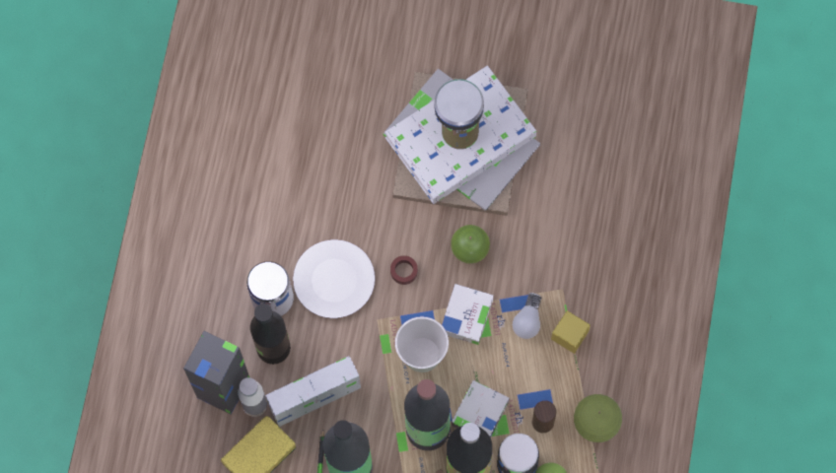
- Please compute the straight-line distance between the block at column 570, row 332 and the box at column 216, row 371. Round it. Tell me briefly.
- I'd say 0.6 m.
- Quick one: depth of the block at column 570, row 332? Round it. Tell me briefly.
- I'd estimate 3.9 m.
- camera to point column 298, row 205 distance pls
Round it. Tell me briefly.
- Maybe 4.0 m.
